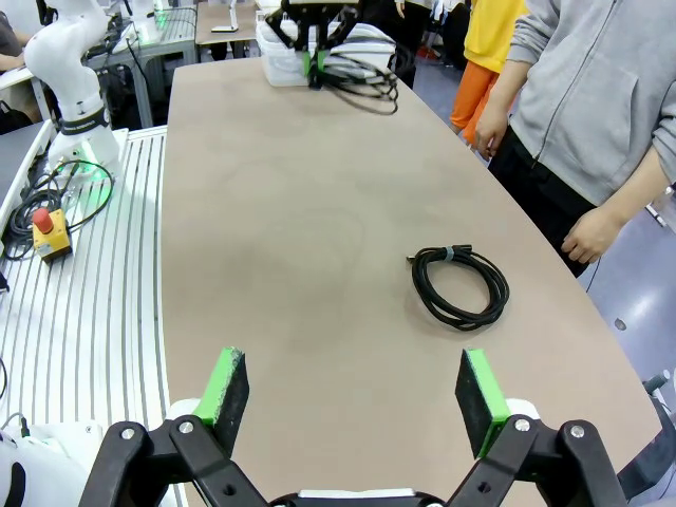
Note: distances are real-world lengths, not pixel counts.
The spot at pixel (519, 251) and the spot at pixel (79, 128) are 37.5 in apart.
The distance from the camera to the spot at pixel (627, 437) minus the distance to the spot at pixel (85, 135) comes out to -14.3 in.
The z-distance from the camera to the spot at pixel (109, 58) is 56.3 in.
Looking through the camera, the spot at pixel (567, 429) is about 3.6 in away.
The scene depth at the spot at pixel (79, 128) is 27.9 in.
